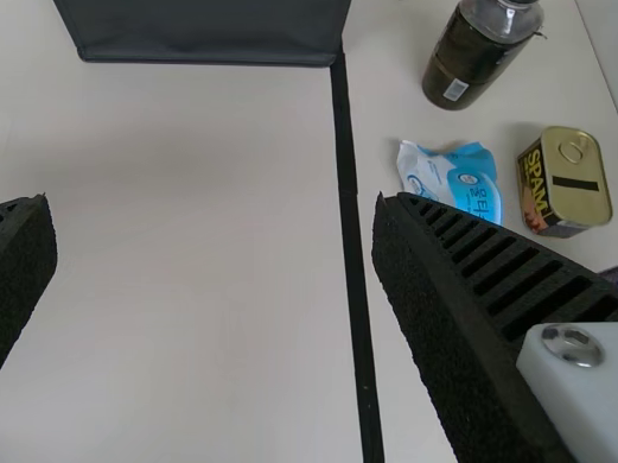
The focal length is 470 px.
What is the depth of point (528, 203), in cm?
46.8
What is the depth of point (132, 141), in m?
0.499
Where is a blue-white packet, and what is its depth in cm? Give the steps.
Pixel: (453, 178)
Edge pixels: (397, 151), (497, 186)
Span in the image = √((497 - 397)² + (186 - 151)²) = 106 px
Physical span ≈ 9.7 cm
Distance from the camera = focal length × physical span / span in the image = 470 × 9.7 / 106 = 43.0 cm
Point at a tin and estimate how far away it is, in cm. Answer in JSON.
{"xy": [564, 182], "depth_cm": 44.3}
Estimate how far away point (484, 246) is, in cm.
8.7
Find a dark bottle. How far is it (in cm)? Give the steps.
Pixel: (478, 42)
Edge pixels: (459, 3), (514, 59)
Span in the image = √((514 - 459)² + (59 - 3)²) = 78 px
Physical span ≈ 7.5 cm
Distance from the camera = focal length × physical span / span in the image = 470 × 7.5 / 78 = 45.2 cm
